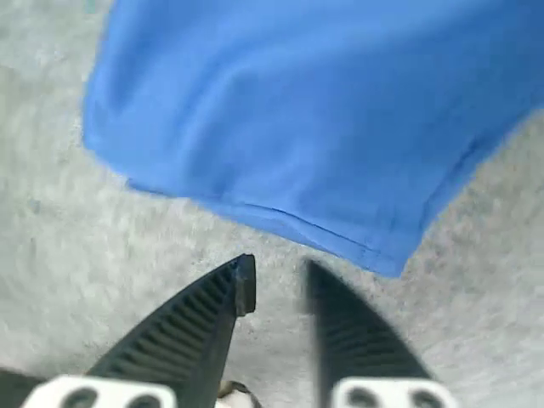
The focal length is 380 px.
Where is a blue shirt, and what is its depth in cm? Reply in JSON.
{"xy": [323, 110], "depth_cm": 17.8}
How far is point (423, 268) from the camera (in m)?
0.218
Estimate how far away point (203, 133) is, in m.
0.184
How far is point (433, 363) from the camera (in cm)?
24.9
